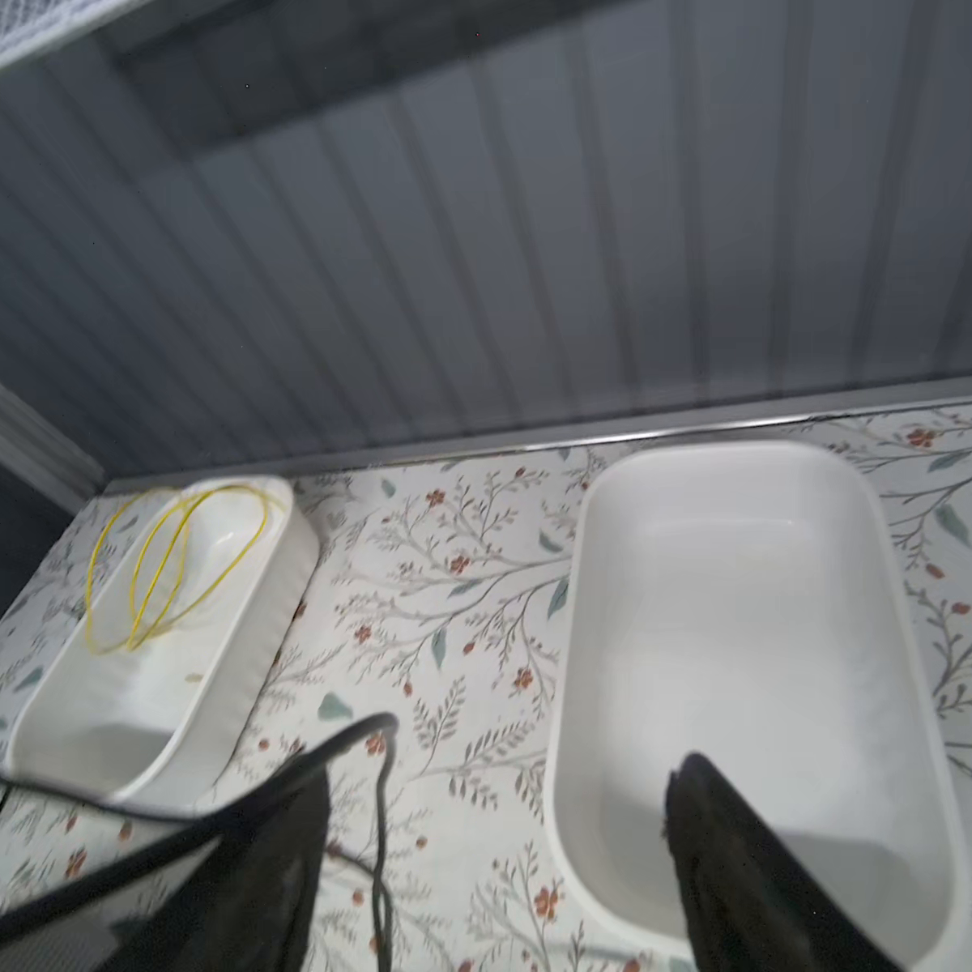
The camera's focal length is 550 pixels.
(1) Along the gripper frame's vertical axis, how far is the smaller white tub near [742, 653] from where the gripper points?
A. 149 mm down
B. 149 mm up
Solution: A
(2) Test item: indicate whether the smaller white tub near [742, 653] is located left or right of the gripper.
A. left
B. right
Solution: B
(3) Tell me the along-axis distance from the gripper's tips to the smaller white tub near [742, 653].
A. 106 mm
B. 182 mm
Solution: B
